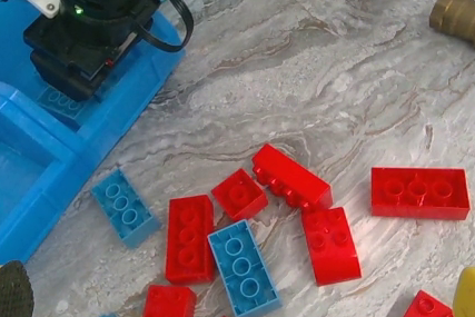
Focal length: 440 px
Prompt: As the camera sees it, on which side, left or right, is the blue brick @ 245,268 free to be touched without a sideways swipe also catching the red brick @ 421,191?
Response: left

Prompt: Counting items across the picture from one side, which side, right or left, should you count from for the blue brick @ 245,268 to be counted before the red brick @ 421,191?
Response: left

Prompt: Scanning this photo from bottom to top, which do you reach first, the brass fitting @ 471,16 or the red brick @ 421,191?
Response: the red brick

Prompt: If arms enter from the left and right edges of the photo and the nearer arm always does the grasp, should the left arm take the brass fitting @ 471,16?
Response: no

